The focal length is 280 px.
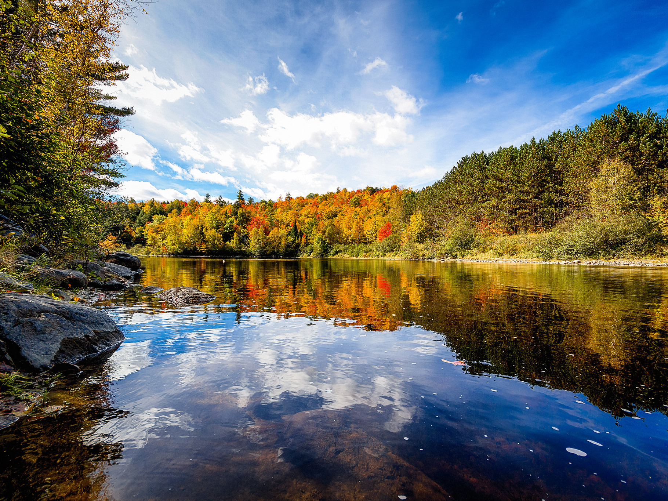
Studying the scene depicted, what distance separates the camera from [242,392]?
500cm

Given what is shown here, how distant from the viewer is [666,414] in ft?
12.8

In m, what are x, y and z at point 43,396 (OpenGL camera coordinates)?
(-4.56, -2.31, -4.73)

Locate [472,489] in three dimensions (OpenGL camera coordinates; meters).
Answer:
(1.43, -2.45, -2.80)

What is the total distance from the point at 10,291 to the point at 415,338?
9.82 metres

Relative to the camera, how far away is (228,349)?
7250mm

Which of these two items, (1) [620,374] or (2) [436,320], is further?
(2) [436,320]

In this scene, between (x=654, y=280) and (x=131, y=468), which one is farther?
(x=654, y=280)

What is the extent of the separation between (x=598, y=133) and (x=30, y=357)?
6416 centimetres

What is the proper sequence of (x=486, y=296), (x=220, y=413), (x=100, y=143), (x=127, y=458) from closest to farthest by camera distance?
1. (x=127, y=458)
2. (x=220, y=413)
3. (x=486, y=296)
4. (x=100, y=143)

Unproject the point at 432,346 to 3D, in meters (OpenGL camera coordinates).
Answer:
(2.66, -2.55, -7.31)

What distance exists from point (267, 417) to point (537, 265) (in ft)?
147

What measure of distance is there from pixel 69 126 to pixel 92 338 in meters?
14.4

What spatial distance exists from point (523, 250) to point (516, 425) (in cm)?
5406

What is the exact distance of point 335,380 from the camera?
548 cm

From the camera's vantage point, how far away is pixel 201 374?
573 cm

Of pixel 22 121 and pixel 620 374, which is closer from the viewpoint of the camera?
pixel 620 374

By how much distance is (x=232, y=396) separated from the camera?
15.9 feet

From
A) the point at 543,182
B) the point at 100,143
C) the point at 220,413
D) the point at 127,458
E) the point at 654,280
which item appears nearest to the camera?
the point at 127,458

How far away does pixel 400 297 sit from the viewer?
14789 millimetres

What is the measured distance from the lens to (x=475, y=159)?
63721 mm

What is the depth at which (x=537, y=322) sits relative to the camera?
889cm

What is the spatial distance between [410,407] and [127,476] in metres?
3.69
